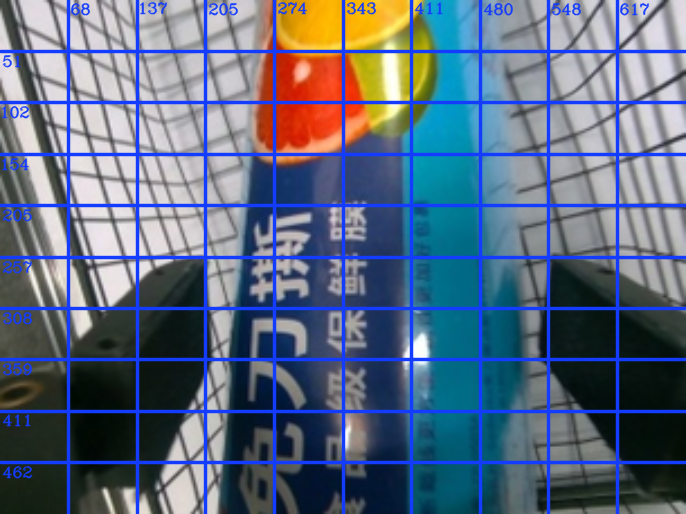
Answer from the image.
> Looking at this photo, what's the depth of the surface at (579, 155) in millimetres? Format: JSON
{"answer_mm": 158}
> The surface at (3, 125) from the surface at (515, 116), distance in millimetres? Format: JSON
{"answer_mm": 1139}
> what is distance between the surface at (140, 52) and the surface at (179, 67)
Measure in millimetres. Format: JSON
{"answer_mm": 19}
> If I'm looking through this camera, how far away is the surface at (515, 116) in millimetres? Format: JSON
{"answer_mm": 161}
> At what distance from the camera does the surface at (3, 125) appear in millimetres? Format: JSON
{"answer_mm": 956}
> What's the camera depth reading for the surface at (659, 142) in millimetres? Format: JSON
{"answer_mm": 153}
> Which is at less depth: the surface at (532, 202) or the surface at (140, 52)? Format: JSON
{"answer": "surface at (532, 202)"}
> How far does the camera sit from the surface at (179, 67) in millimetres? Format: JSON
{"answer_mm": 186}
